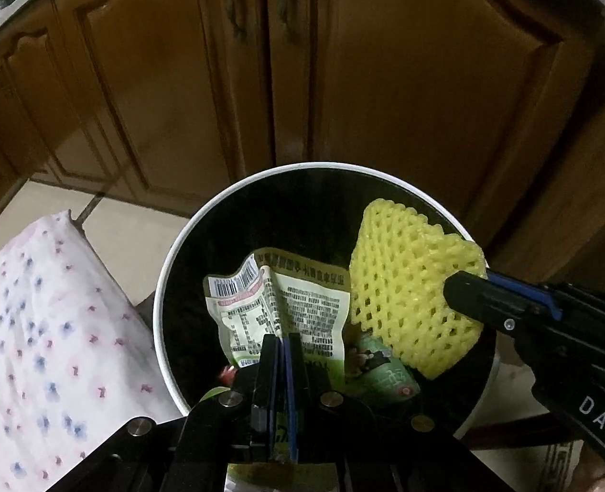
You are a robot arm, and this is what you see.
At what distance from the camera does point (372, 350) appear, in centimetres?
20.4
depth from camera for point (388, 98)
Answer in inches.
14.9
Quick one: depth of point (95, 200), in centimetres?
89.0
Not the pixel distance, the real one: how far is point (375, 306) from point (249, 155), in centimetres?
46.7
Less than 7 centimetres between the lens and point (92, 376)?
No
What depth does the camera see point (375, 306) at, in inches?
6.0
